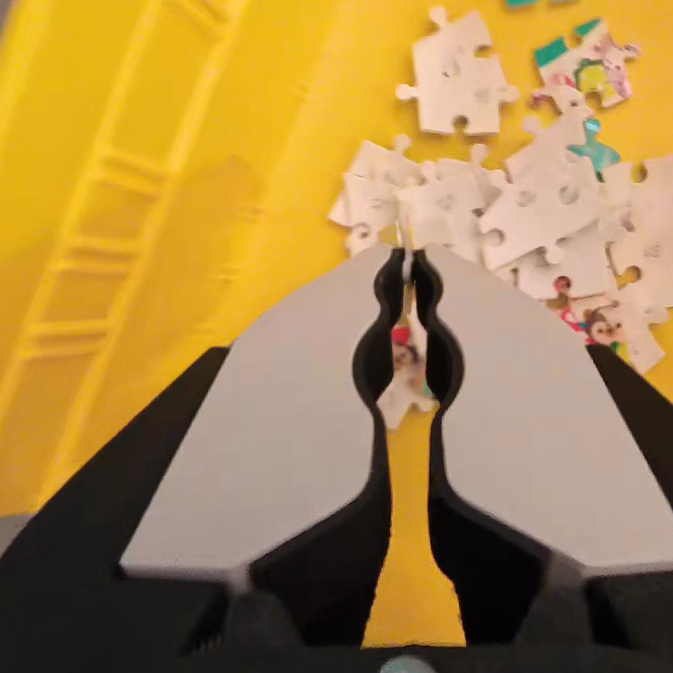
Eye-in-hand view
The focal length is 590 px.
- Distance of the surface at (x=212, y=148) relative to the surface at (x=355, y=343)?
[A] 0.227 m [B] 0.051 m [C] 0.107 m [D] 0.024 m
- [C]
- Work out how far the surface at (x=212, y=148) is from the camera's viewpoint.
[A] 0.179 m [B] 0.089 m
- [A]
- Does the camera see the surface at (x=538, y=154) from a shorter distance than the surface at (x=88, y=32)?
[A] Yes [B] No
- [B]
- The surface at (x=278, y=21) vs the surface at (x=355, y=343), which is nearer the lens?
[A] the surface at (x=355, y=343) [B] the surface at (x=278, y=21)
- [A]
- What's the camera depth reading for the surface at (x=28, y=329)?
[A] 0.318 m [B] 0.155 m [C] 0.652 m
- [B]
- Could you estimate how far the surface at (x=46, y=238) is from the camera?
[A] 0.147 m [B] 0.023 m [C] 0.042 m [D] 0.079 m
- [A]
